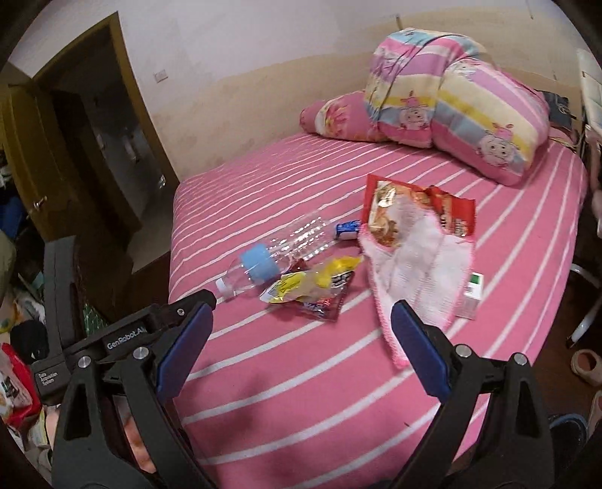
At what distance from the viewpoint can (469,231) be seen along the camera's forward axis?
293 millimetres

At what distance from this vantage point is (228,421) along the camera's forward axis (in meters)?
0.21

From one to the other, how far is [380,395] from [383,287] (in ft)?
0.46

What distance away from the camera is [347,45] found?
1.47 m

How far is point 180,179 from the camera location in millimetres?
1473

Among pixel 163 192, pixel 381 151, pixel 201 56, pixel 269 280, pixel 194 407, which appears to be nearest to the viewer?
pixel 194 407

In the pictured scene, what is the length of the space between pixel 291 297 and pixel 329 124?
36.29 inches

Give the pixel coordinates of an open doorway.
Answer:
(94,143)

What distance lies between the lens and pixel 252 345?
29.9 cm

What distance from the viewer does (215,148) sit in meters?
1.49

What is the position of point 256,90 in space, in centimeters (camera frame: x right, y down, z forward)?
(-33.4, -110.4, 140.9)

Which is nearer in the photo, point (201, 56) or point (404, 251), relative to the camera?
point (404, 251)

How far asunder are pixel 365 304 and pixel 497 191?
45.6cm

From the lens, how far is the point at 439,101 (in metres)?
0.47

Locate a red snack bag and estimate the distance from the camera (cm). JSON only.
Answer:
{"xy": [418, 207], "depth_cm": 36.2}

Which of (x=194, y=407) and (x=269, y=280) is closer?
(x=194, y=407)

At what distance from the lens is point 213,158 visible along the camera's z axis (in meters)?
1.52

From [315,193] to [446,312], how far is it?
17.93 inches

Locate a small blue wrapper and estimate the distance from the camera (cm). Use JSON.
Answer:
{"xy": [346, 229], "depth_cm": 39.7}

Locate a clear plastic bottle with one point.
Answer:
(278, 249)

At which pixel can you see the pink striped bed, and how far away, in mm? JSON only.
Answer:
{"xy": [301, 376], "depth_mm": 247}

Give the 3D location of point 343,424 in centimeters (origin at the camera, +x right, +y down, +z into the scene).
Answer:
(4.5, 19.9, 19.2)

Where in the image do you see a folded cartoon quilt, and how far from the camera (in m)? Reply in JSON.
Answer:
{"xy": [451, 101], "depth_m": 0.436}
